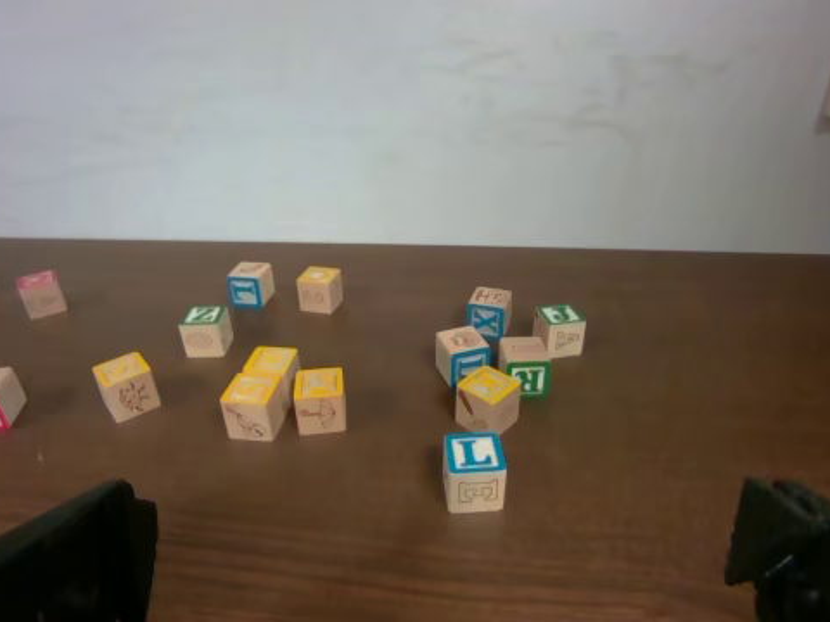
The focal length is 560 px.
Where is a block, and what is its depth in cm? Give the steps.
Pixel: (476, 469)
Edge pixels: (474, 432), (474, 512)
Size in pixels = 512 - 432 = 80 px
Actual size ≈ 4.2 cm
Depth = focal length * actual size / size in pixels = 560 * 4.2 / 80 = 29.4 cm
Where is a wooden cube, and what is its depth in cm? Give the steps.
Pixel: (127, 380)
Edge pixels: (117, 357), (137, 414)
Size in pixels = sqrt((137 - 117)^2 + (414 - 357)^2) = 60 px
Actual size ≈ 4.2 cm
Depth = focal length * actual size / size in pixels = 560 * 4.2 / 60 = 39.2 cm
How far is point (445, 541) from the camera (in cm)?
29.1
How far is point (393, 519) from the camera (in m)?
0.30
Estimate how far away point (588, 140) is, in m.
0.57
